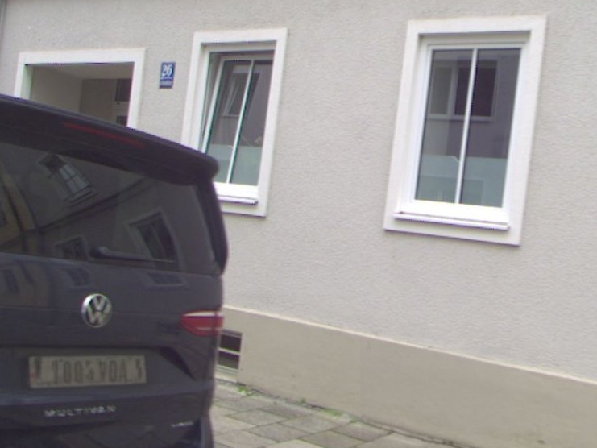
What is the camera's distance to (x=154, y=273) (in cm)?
348

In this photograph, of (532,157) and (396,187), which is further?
(396,187)

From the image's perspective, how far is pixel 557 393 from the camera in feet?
17.0

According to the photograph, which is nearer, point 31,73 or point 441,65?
point 441,65

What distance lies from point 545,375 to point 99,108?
7.14 metres

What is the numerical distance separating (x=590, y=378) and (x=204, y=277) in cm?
286

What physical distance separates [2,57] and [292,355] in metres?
5.33

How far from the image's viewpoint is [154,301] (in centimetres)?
337

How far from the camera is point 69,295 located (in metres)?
3.13

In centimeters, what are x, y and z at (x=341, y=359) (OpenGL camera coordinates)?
(35, -105, -635)

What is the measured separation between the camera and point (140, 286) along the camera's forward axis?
3351 millimetres

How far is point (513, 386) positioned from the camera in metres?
5.39

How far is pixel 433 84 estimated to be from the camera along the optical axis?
614 cm

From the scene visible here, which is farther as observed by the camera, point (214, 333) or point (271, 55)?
point (271, 55)

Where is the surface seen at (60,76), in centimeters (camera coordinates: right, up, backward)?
(-271, 163, -977)

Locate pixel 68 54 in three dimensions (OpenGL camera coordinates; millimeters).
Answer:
(-2402, 1729, -8928)

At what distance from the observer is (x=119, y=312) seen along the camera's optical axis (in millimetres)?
3251

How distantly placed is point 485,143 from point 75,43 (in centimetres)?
499

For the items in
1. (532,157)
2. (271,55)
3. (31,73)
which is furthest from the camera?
(31,73)

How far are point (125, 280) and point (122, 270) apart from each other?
11cm

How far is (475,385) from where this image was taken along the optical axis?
19.1ft

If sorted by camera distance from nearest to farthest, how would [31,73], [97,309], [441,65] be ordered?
1. [97,309]
2. [441,65]
3. [31,73]

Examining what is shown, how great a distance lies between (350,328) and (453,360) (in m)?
0.97
